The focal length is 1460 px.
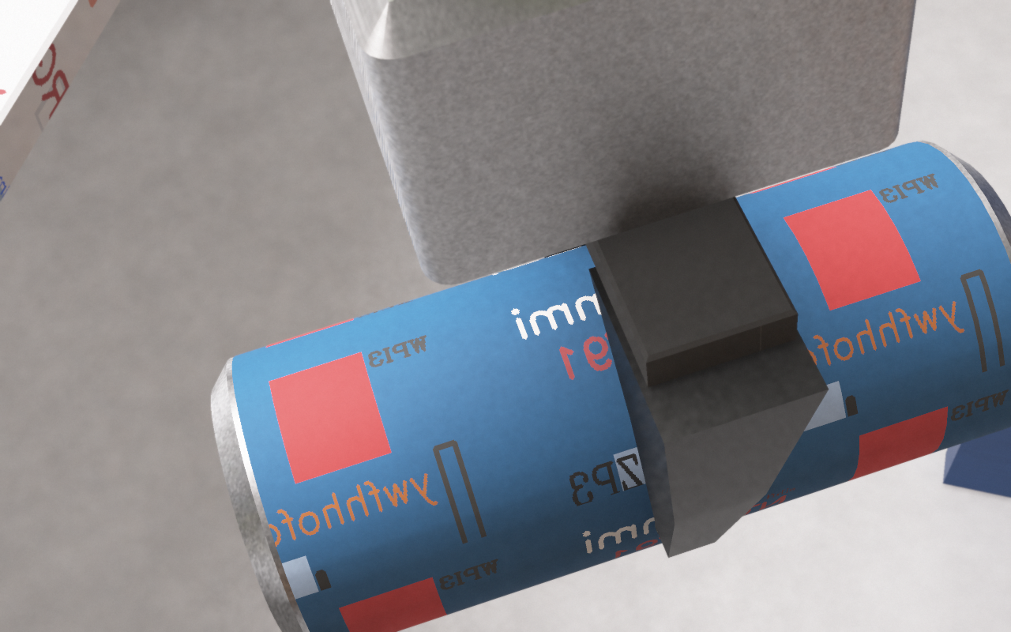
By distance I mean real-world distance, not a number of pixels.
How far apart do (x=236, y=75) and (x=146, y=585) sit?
2.212 ft

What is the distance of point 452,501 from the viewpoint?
22.7cm

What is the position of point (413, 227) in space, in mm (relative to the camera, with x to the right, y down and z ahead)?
(-10, -10, 160)

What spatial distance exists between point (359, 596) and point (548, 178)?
0.098 meters

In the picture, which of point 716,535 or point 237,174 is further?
point 237,174

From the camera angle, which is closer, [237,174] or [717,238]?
[717,238]

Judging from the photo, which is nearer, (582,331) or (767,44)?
(767,44)

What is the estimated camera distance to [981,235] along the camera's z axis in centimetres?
23.4

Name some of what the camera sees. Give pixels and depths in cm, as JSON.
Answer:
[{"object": "can", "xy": [531, 416], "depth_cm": 22.7}]

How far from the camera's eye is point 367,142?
170.8 centimetres

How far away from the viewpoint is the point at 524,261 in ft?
0.547

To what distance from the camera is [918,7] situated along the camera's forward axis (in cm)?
182.2

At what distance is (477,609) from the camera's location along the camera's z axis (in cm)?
136.3

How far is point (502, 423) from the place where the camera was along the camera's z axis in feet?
0.745

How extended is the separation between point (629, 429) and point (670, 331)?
2.63 inches

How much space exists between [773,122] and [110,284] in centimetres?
150.5

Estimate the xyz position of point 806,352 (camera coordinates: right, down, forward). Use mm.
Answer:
(34, 4, 167)

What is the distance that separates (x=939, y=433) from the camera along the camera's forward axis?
243 millimetres
